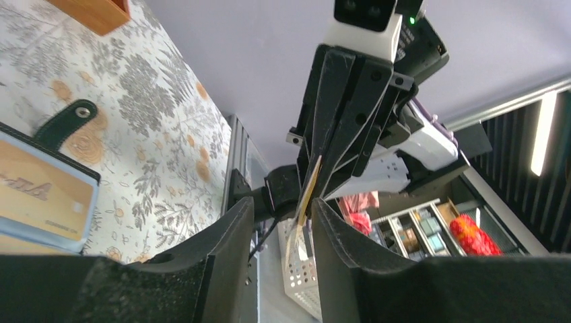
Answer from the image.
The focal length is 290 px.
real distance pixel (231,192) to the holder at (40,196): 348 mm
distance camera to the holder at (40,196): 215 mm
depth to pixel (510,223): 3860 mm
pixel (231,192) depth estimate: 552 mm
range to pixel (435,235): 4026 mm
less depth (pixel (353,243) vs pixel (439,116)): Pixel (353,243)
